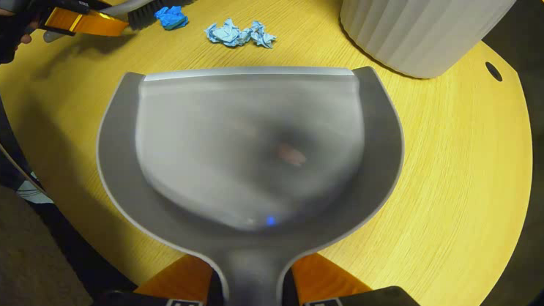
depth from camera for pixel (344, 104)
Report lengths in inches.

approximately 7.2 in

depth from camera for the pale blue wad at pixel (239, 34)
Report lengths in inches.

approximately 10.2 in

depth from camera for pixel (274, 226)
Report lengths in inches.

approximately 6.2 in

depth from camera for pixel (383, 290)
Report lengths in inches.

approximately 2.9 in

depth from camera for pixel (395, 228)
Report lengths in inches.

approximately 8.4 in

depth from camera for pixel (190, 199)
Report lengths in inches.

approximately 6.2 in

